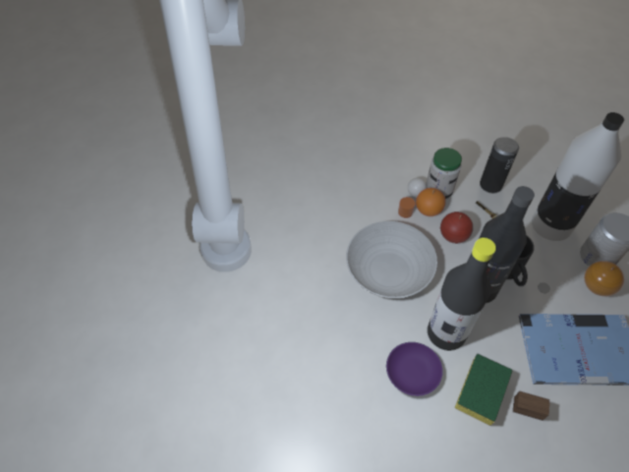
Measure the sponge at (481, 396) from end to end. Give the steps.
True size ≈ 10.6 cm
Opposite edges: (473, 417), (495, 362)
Apparent size = sqrt((495 - 473)^2 + (417 - 362)^2) = 59 px
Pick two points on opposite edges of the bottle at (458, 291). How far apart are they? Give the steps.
True size ≈ 7.2 cm
Opposite edges: (443, 283), (484, 304)
Apparent size = sqrt((484 - 443)^2 + (304 - 283)^2) = 46 px
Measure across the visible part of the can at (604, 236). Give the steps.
True size ≈ 8.9 cm
Opposite edges: (604, 215), (604, 260)
Apparent size = 260 - 215 = 45 px
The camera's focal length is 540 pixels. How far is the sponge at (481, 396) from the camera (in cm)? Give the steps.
Distance = focal length * true size / apparent size = 540 * 10.6 / 59 = 97.0 cm
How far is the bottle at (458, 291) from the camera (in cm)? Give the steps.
Distance = focal length * true size / apparent size = 540 * 7.2 / 46 = 84.5 cm
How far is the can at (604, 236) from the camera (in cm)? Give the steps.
Distance = focal length * true size / apparent size = 540 * 8.9 / 45 = 106.8 cm
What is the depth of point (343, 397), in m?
0.965
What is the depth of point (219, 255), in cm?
110.1
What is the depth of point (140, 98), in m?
1.426
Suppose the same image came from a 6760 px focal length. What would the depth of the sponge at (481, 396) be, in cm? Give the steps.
Distance = focal length * true size / apparent size = 6760 * 10.6 / 59 = 1214.5 cm
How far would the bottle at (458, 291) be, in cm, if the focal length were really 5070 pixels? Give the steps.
Distance = focal length * true size / apparent size = 5070 * 7.2 / 46 = 793.6 cm
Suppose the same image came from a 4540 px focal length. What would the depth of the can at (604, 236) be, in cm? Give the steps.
Distance = focal length * true size / apparent size = 4540 * 8.9 / 45 = 897.9 cm
